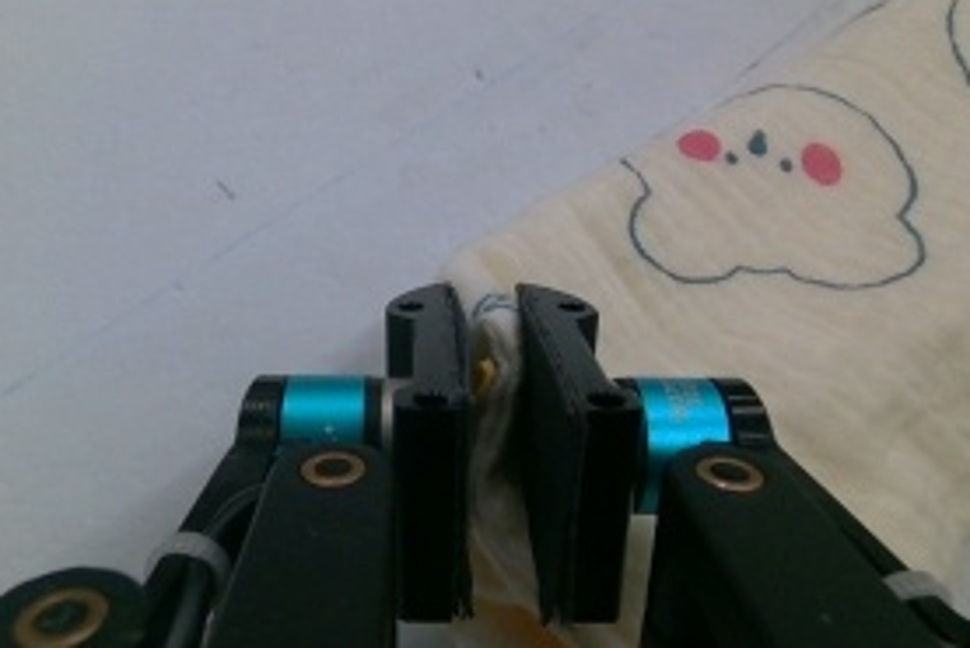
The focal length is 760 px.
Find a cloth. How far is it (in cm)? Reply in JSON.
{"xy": [866, 246], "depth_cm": 11.4}
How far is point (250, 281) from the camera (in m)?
0.139
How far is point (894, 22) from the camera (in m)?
0.155
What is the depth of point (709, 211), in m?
0.116
